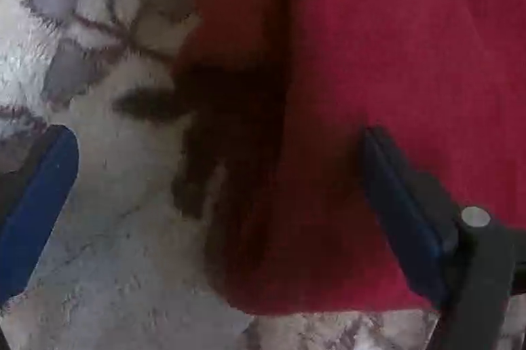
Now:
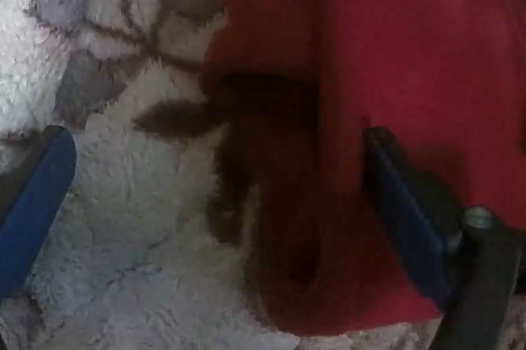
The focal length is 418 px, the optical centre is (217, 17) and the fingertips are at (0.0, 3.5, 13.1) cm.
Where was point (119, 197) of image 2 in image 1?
[95, 168]
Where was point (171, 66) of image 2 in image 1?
[147, 57]
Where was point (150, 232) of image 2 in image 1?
[121, 202]
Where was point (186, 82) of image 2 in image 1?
[160, 72]
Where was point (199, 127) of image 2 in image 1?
[170, 112]
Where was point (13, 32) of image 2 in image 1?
[10, 19]
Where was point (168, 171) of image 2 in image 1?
[140, 149]
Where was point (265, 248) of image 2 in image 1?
[224, 225]
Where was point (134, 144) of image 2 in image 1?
[111, 123]
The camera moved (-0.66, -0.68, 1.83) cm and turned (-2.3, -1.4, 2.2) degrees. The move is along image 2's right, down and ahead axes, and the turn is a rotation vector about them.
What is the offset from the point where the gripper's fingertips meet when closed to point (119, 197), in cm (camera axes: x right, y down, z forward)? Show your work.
In image 1: (95, 168)
Lens distortion: significant, but it mostly cancels in the depth
Without the rotation = (95, 168) rotated by (2.3, 1.4, -2.2) degrees = (113, 153)
Parallax in y = 153 - 197 = -44 px
Pixels from centre = 153 - 17 = 136 px
Depth = (focal length * move down - pixels from centre * move ahead) / parallax = (418 * (-0.68) - 136 * 1.83) / (-44) = (-284.24 - 248.88) / (-44) = -533.12 / (-44) = 12.1 cm
Right of the camera ~ -3.1 cm
Down from the camera ~ 5.7 cm
From the fingertips = (right, down, depth) - fingertips = (-3.1, 5.7, 12.1) - (0.0, 3.5, 13.1) = (-3.1, 2.2, -1.0) cm
Between the fingers? no
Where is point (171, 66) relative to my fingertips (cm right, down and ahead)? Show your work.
In image 1: (147, 57)
Lens distortion: small
Without the rotation = (147, 57) rotated by (2.3, 1.4, -2.2) degrees = (159, 42)
Parallax in y = 42 - 66 = -24 px
Pixels from centre = 42 - 17 = 25 px
Depth = (focal length * move down - pixels from centre * move ahead) / parallax = (418 * (-0.68) - 25 * 1.83) / (-24) = (-284.24 - 45.75) / (-24) = -329.99 / (-24) = 13.7 cm
Right of the camera = (x - centre x) * depth / focal length = (171 - 217) * 13.7 / 418 = -1.5 cm
Down from the camera = (y - centre y) * depth / focal length = (66 - 17) * 13.7 / 418 = 1.6 cm
From the fingertips = (right, down, depth) - fingertips = (-1.5, 1.6, 13.7) - (0.0, 3.5, 13.1) = (-1.5, -1.9, 0.6) cm
Between the fingers? maybe
